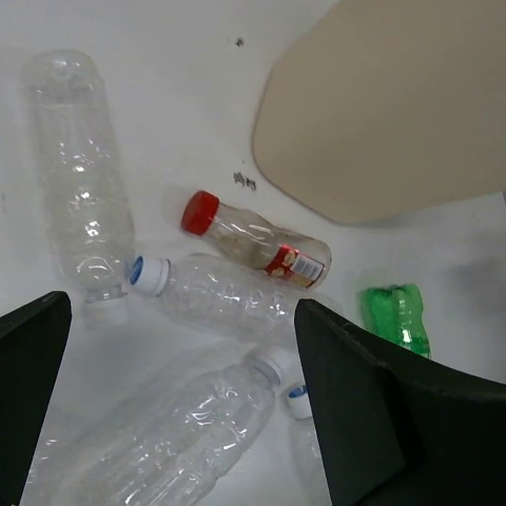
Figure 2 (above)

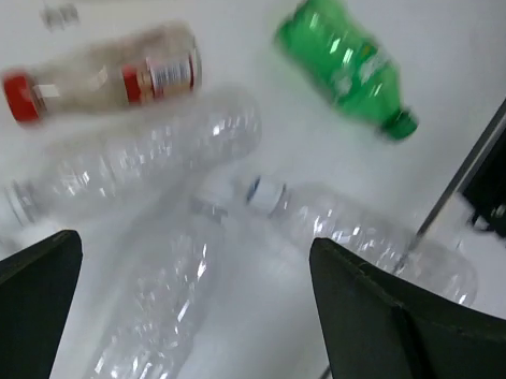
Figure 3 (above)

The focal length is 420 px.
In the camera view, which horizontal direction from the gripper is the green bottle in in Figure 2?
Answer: right
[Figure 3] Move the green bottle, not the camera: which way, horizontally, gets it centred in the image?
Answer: left
